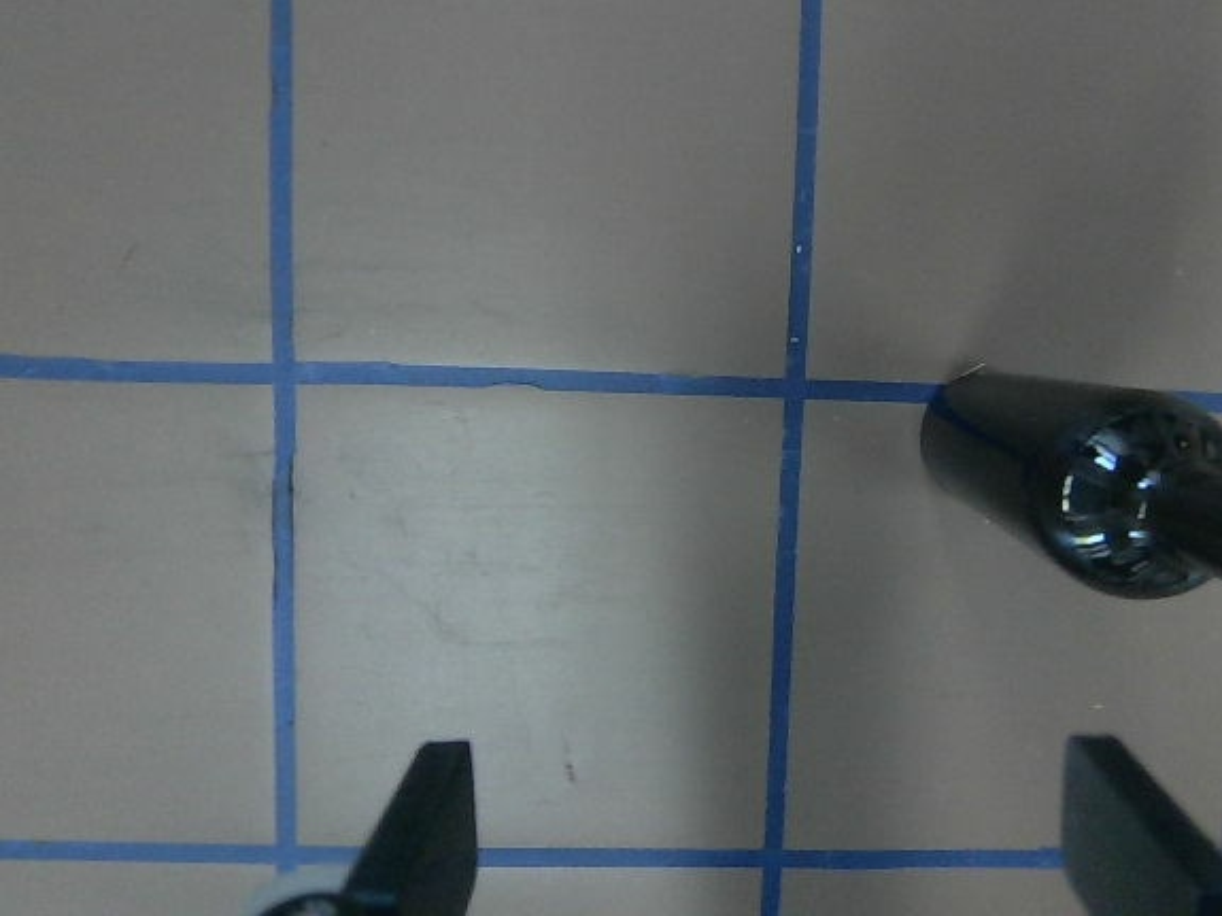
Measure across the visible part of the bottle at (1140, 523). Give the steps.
True size ≈ 6.9 cm
Opposite edges: (1130, 595), (1159, 393)
Size in the image = √((1159 − 1130)² + (595 − 393)²) = 204 px
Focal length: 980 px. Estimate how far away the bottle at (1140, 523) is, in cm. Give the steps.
Depth = focal length × true size ÷ size in the image = 980 × 6.9 ÷ 204 = 33.1 cm
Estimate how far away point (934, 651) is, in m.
0.494
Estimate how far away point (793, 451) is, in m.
0.480
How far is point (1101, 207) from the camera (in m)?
0.477
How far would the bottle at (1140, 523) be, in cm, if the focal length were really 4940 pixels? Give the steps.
Depth = focal length × true size ÷ size in the image = 4940 × 6.9 ÷ 204 = 167.1 cm
